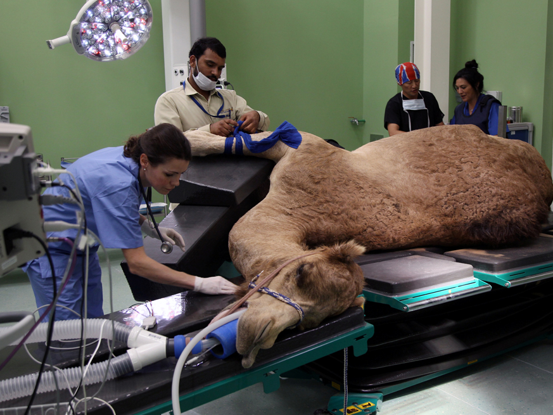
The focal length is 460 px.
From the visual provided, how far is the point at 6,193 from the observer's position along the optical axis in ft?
2.67

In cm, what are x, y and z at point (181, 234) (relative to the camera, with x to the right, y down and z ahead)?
(-42, 12, 202)

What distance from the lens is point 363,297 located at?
172 centimetres

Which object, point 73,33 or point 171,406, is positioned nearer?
point 171,406

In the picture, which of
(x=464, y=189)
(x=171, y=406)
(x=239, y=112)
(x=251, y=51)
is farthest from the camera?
(x=251, y=51)

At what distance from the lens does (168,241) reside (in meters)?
1.76

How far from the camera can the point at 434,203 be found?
2297 millimetres

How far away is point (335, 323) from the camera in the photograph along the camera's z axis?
1.56 meters

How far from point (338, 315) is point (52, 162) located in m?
3.46

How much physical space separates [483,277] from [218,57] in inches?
73.3

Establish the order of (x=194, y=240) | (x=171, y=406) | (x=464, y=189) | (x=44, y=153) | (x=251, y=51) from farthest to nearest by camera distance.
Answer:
(x=251, y=51), (x=44, y=153), (x=464, y=189), (x=194, y=240), (x=171, y=406)

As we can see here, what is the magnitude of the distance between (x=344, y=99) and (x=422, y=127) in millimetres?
2491

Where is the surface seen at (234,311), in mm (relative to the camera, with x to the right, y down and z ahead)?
(-132, 324, 1434)

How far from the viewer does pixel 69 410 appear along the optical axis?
1107 mm

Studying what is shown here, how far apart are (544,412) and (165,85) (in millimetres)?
4011

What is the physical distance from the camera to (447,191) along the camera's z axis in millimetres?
2328

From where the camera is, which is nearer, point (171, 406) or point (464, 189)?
point (171, 406)

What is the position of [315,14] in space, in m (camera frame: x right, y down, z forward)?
(0.46, -2.26, 5.40)

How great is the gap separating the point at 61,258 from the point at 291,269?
2.85 ft

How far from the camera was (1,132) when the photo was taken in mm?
816

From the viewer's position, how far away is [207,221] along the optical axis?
6.83 feet

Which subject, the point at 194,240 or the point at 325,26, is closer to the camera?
the point at 194,240

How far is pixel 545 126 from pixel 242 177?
148 inches
